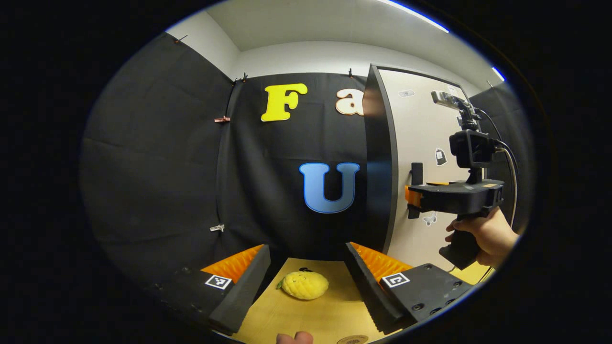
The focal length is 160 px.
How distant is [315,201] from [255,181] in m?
0.361

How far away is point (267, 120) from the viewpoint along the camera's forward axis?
0.861m

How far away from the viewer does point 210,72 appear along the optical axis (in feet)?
1.989

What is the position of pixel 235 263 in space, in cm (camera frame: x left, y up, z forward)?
(5.7, -8.5, 9.8)

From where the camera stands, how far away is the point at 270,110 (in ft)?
2.832

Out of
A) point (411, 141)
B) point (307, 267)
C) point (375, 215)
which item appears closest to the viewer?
point (411, 141)

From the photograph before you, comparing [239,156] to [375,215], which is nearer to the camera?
[375,215]

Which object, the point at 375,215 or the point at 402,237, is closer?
the point at 402,237

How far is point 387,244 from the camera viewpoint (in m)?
0.327

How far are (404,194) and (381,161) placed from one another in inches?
5.88

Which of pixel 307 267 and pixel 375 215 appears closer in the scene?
pixel 375 215

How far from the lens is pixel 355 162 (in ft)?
2.661

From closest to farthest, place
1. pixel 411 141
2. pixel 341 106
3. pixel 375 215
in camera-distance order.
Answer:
pixel 411 141, pixel 375 215, pixel 341 106

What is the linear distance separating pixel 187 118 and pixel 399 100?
34.80 inches

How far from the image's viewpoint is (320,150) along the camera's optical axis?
833mm

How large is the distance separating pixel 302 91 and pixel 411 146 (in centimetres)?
81.6

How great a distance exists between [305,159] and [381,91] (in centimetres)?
57.3

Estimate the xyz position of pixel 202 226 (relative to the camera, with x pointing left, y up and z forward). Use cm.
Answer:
(54.7, -32.1, 64.2)

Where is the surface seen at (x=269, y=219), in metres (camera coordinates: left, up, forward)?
(0.203, -0.303, 0.844)

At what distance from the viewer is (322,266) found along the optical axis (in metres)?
0.723

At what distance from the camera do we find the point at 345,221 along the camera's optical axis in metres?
0.800

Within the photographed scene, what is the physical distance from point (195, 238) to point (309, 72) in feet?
4.550

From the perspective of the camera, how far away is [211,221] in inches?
28.48
